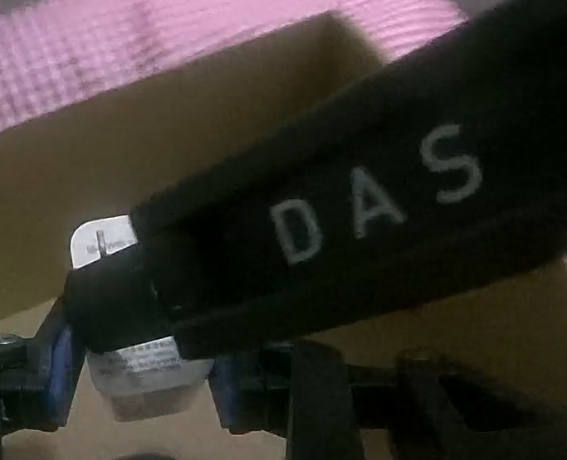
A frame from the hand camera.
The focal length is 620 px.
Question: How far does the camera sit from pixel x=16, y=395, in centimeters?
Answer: 9.8 centimeters.

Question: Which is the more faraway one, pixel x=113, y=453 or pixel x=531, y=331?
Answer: Pixel x=113, y=453.

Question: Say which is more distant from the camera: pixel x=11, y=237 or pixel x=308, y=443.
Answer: Pixel x=11, y=237.

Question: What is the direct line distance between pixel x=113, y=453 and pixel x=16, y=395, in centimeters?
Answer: 16.3 centimeters.

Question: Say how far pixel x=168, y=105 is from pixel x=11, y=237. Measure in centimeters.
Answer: 8.7 centimeters.

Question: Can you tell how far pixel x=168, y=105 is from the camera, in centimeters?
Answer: 23.9 centimeters.

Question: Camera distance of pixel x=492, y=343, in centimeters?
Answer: 22.8 centimeters.

